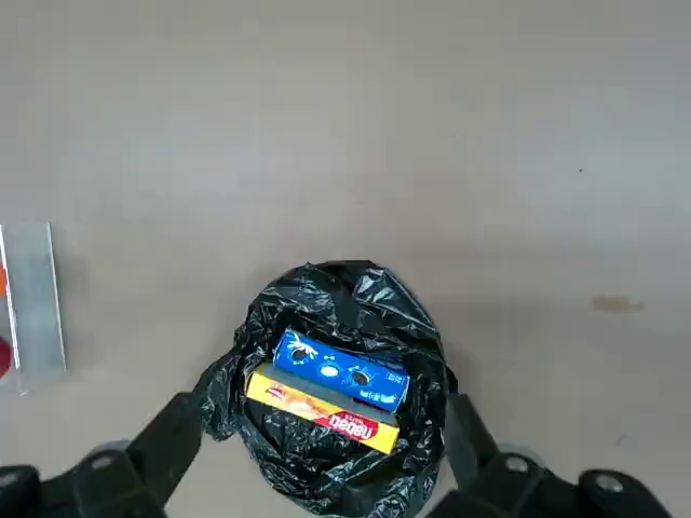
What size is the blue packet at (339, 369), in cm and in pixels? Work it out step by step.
Actual span ≈ 18.0 cm
Opposite edges: (277, 346), (405, 395)
Span in the image = sqrt((405 - 277)^2 + (395 - 346)^2) = 137 px
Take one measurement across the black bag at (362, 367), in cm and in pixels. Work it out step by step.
Actual span ≈ 35.0 cm
Opposite edges: (278, 490), (413, 294)
Span in the image = sqrt((413 - 278)^2 + (490 - 294)^2) = 238 px
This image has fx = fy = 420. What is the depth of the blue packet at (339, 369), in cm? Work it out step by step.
Depth = focal length * actual span / span in the image = 420 * 18.0 / 137 = 55.2 cm
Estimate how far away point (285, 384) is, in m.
0.530
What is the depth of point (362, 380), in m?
0.551
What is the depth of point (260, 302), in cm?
51.1
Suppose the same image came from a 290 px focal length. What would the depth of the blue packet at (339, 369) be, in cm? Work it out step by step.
Depth = focal length * actual span / span in the image = 290 * 18.0 / 137 = 38.1 cm
